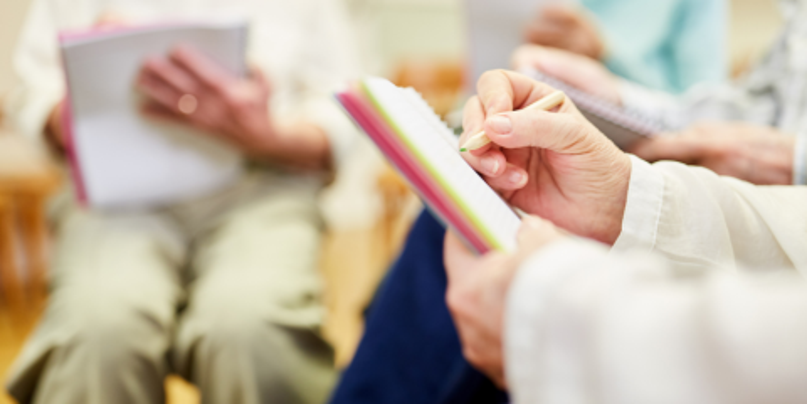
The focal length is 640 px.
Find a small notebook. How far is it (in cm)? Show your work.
Location: (137, 138)
Edge pixels: (137, 207), (145, 27)
Size in the image = sqrt((145 - 137)**2 + (207 - 27)**2) = 180 px
Real size ~ 22.0 cm
Distance = focal length * real size / size in the image = 640 * 22.0 / 180 = 78.2 cm
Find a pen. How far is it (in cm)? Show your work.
Location: (535, 105)
Edge pixels: (459, 150), (565, 95)
Size in the image = sqrt((565 - 459)**2 + (150 - 95)**2) = 119 px
Real size ~ 7.8 cm
Distance = focal length * real size / size in the image = 640 * 7.8 / 119 = 41.9 cm
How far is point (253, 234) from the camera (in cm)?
81.8
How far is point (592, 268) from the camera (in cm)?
32.5
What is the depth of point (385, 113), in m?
0.376
